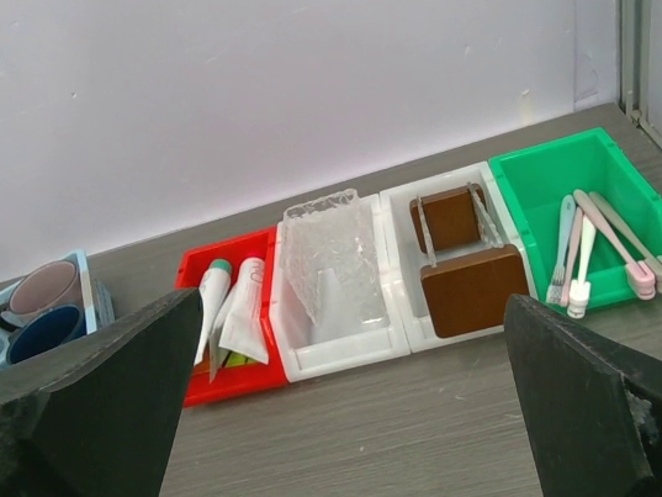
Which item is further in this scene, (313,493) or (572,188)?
(572,188)

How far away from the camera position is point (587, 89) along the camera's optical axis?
69.9cm

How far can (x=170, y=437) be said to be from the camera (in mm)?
132

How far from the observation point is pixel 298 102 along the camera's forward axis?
2.368 ft

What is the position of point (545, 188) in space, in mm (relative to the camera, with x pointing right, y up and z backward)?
(234, 66, -568)

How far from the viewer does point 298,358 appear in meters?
0.505

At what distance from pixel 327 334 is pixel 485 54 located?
0.410m

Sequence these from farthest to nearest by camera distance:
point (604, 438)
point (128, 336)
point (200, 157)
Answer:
1. point (200, 157)
2. point (128, 336)
3. point (604, 438)

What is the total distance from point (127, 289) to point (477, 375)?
514 millimetres

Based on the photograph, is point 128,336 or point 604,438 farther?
point 128,336

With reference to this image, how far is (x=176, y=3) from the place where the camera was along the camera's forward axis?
64.5 centimetres

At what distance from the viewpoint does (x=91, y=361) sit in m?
0.096

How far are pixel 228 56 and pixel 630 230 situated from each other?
511mm

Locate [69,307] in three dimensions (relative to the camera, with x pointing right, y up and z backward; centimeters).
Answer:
(-30.0, -6.8, -62.7)

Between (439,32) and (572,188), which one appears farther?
(439,32)

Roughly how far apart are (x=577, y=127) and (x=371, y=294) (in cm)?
35.3

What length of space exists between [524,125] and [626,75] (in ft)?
0.461

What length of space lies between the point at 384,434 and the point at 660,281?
0.856ft

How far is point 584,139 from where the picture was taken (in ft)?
1.731

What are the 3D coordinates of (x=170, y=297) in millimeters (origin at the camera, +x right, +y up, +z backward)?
(-41, -12, -138)

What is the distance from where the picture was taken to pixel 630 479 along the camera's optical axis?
0.261 feet

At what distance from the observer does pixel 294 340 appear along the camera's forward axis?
51.8cm

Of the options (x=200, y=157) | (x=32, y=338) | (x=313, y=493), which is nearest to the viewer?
(x=313, y=493)
